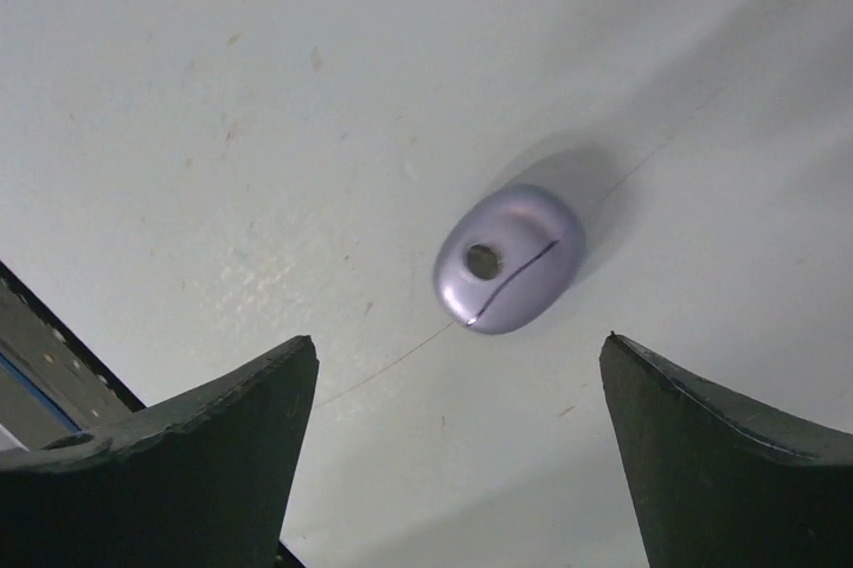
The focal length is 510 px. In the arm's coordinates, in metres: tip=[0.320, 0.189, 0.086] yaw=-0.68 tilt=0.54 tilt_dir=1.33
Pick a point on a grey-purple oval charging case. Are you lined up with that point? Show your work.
Grey-purple oval charging case: pixel (513, 247)
Spot straight below the gripper: (492, 281)
Error right in the picture ≈ 0.007 m
Error up in the picture ≈ 0.013 m
Picture right, in the arm's axes = (cos(yaw), sin(yaw)) = (cos(-0.68), sin(-0.68)) = (0.778, -0.629)
Picture up, in the arm's axes = (-sin(yaw), cos(yaw)) = (0.629, 0.778)
Move = error right · picture right + error up · picture up = 0.007 · (0.778, -0.629) + 0.013 · (0.629, 0.778) = (0.014, 0.006) m
Target = tip + move = (0.320, 0.189) + (0.014, 0.006) = (0.334, 0.195) m
Length of the move = √(0.014² + 0.006²) = 0.015 m
Lined up (within 0.02 m)? 0.015 < 0.02, so yes
